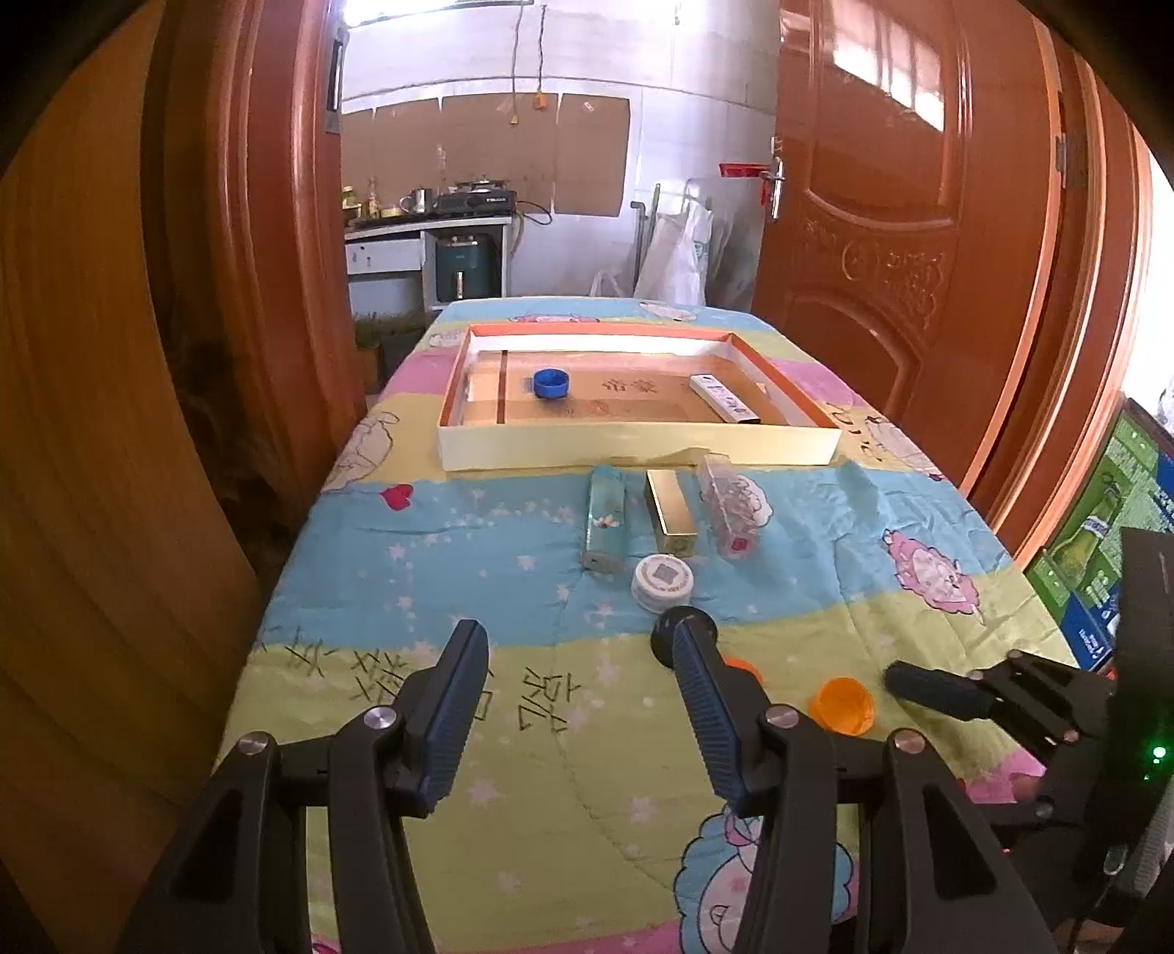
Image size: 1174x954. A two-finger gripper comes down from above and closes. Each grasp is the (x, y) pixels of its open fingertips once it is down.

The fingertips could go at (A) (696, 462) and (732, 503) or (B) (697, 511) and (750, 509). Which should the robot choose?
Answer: B

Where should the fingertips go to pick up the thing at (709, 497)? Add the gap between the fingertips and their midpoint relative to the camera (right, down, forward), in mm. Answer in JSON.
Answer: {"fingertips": [[680, 479], [744, 484]], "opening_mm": 45, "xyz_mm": [86, -20, 289]}

